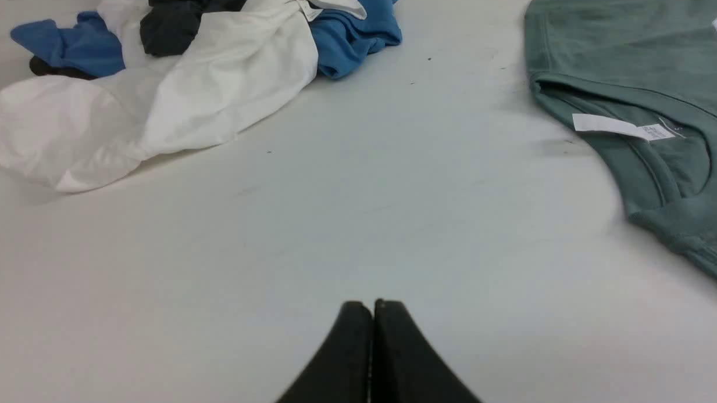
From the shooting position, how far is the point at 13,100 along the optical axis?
453 millimetres

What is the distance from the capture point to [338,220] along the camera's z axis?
342mm

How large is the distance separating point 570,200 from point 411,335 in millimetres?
257

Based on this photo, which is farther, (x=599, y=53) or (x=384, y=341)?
(x=599, y=53)

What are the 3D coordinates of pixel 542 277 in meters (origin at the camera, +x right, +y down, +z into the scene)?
(0.099, 0.041, 0.281)

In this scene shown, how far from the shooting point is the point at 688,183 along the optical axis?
0.313 m

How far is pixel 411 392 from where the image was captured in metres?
0.078

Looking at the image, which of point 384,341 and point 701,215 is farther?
point 701,215

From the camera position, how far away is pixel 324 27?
19.68 inches

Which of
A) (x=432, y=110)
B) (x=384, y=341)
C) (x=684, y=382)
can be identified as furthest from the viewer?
(x=432, y=110)

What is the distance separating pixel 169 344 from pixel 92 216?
0.501ft

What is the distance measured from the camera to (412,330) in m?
0.099

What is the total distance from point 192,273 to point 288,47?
0.238 metres

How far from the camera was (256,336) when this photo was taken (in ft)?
0.926

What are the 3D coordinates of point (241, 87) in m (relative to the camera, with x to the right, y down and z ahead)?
(-0.102, -0.098, 0.457)

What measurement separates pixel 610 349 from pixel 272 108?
327mm

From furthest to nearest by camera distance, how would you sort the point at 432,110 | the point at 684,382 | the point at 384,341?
the point at 432,110, the point at 684,382, the point at 384,341

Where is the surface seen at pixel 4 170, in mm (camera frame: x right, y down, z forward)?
(-306, -27, 458)

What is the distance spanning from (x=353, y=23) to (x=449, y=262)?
1.034ft

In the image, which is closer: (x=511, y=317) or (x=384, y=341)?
(x=384, y=341)

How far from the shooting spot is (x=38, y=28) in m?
0.613

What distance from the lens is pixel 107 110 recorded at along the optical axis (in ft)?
1.588

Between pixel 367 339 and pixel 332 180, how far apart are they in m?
0.285
